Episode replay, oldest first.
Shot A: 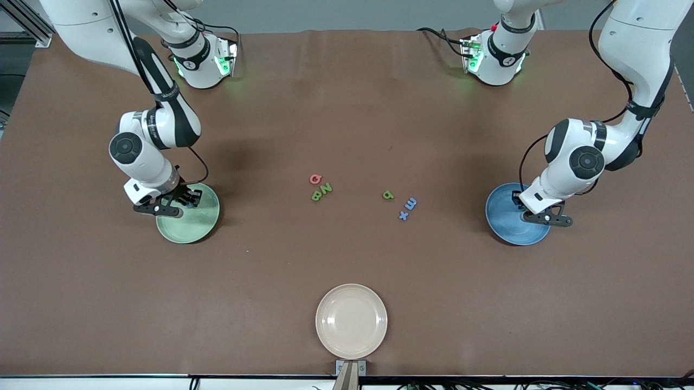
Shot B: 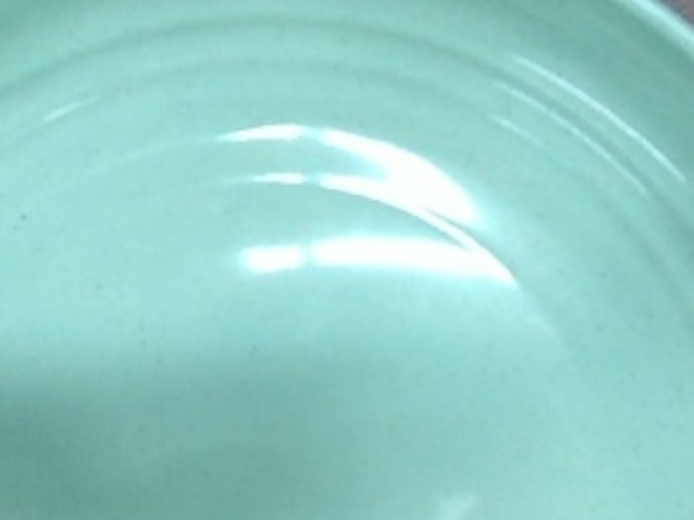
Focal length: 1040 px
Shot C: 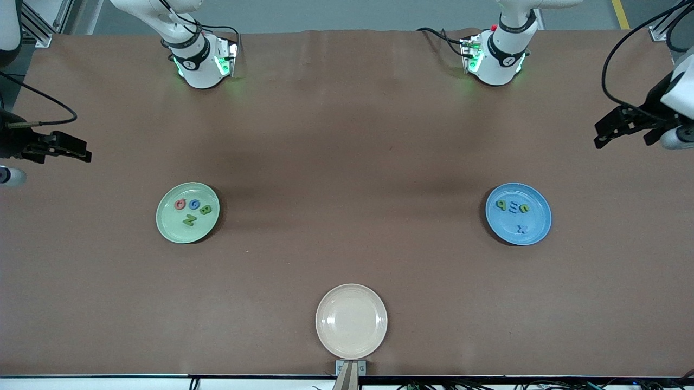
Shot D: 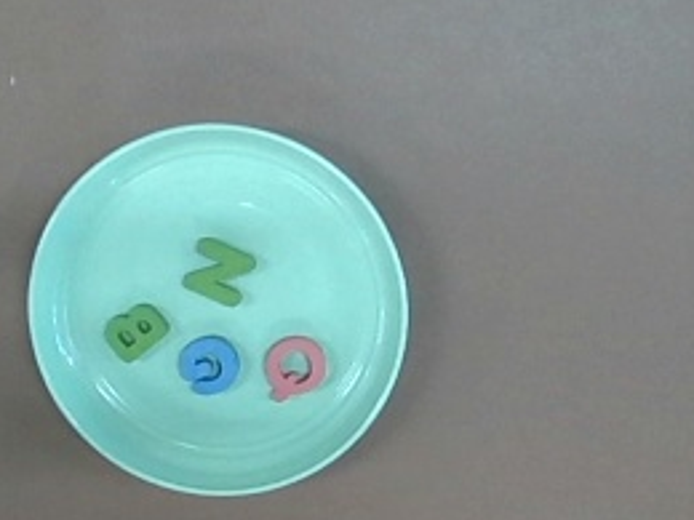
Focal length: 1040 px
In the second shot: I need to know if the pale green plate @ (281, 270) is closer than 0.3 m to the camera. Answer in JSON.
{"estimate": true}
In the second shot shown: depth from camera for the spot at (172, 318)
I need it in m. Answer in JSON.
{"estimate_m": 0.167}
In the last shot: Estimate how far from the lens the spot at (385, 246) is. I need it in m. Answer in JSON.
{"estimate_m": 0.535}
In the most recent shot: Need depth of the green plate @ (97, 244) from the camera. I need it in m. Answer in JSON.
{"estimate_m": 0.553}
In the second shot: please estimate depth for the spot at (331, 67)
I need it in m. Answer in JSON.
{"estimate_m": 0.167}
